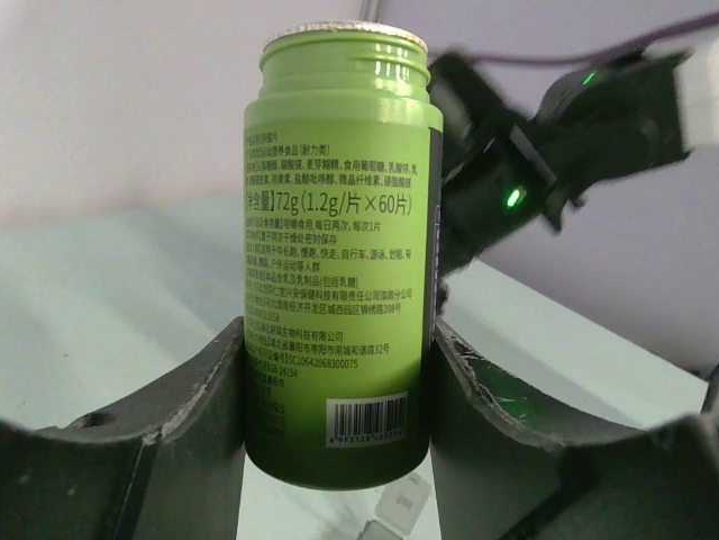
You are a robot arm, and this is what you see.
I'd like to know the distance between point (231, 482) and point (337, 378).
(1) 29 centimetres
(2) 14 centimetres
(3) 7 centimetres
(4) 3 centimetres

4

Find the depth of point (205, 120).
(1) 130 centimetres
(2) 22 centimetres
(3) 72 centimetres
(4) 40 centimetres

3

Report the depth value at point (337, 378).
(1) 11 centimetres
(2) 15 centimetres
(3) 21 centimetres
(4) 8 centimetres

1

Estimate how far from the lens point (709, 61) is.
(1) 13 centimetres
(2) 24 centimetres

2

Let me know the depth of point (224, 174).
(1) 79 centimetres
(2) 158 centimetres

1

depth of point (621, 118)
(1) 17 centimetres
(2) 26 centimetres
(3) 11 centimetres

2

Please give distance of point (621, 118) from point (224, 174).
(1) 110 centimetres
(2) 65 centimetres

2

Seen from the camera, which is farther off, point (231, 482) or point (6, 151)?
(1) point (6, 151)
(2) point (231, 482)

1

